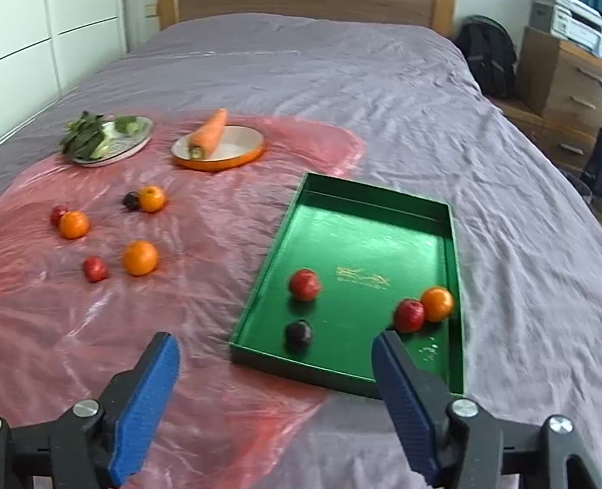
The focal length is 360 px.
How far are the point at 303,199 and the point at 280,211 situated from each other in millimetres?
45

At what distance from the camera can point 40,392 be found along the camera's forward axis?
26.0 cm

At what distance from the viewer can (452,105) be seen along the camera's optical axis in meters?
0.94

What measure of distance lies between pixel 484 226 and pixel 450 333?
22.3 cm

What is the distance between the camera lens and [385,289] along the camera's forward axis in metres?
0.40

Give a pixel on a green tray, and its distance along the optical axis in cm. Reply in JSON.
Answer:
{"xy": [372, 233], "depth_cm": 47.3}

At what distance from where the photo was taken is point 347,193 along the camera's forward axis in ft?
1.69

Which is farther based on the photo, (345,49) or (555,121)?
(555,121)

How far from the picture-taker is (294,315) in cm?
36.7

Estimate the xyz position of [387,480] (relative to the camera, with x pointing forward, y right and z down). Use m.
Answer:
(0.235, 0.073, 0.189)

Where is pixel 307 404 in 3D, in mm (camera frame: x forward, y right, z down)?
(283, 7, 137)

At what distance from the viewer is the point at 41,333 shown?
311 millimetres

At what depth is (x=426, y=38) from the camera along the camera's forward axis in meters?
1.32

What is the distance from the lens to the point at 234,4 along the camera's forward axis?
4.934 feet

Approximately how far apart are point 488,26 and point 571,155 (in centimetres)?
79.0

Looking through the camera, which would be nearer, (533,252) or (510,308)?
(510,308)

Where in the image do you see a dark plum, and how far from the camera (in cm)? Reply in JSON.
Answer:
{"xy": [298, 334], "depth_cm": 32.8}

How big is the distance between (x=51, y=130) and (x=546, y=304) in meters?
1.05

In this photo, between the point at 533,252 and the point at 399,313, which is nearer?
the point at 399,313
